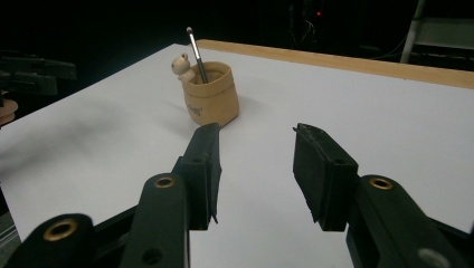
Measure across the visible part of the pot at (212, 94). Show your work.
Physical size ≈ 7.5 cm
Edges: (184, 100), (235, 89)
Size in the image = √((235 - 184)² + (100 - 89)²) = 52 px
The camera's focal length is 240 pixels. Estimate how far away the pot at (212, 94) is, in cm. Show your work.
Depth = focal length · physical size / size in the image = 240 · 7.5 / 52 = 34.6 cm
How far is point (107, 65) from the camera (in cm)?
79.0
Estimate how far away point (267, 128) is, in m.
0.343
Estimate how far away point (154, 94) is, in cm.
49.4
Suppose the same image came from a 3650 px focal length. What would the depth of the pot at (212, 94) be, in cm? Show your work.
Depth = focal length · physical size / size in the image = 3650 · 7.5 / 52 = 526.4 cm
